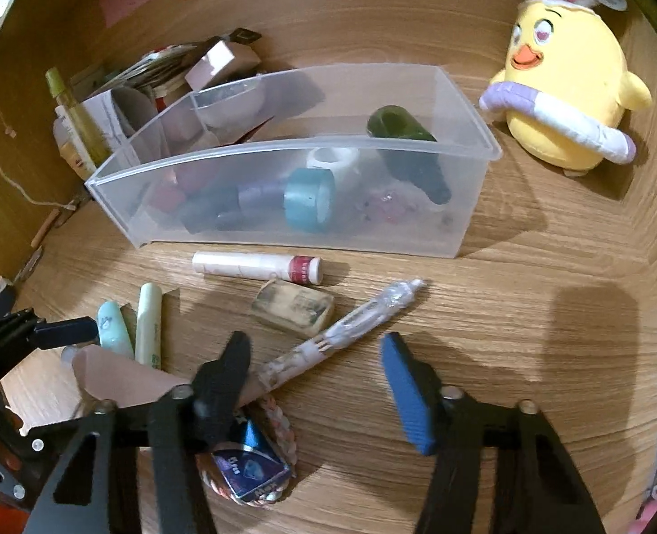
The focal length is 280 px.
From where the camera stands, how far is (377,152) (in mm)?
106

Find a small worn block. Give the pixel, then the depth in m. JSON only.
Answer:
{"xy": [295, 308], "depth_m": 0.136}

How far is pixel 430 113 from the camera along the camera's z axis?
219 millimetres

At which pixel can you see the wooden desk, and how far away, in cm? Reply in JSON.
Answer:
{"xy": [522, 331], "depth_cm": 11.9}

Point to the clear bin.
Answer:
(477, 151)

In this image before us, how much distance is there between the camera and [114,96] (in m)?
0.199

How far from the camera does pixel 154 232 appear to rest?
190 millimetres

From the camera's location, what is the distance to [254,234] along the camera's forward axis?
0.562 ft

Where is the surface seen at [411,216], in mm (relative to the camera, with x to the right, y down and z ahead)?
(42, -25, 134)

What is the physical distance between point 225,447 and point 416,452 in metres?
0.080

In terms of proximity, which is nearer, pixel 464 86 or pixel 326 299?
pixel 326 299

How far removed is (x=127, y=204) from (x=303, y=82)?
0.609 feet

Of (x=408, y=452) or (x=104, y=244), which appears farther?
(x=104, y=244)

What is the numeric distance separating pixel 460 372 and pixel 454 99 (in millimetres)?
162

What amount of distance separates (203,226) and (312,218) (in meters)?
0.079

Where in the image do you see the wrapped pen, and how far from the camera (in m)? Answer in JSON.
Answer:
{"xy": [346, 326], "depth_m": 0.123}

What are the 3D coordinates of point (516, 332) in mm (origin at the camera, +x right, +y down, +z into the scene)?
(99, 34, 119)

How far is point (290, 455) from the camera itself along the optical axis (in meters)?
0.099

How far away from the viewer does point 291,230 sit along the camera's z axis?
0.161 m

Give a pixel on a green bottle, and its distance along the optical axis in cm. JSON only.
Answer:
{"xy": [405, 128], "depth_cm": 17.4}

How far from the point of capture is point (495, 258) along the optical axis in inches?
5.84

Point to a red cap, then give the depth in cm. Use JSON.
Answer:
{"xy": [305, 270], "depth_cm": 14.6}

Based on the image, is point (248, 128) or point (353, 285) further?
point (248, 128)
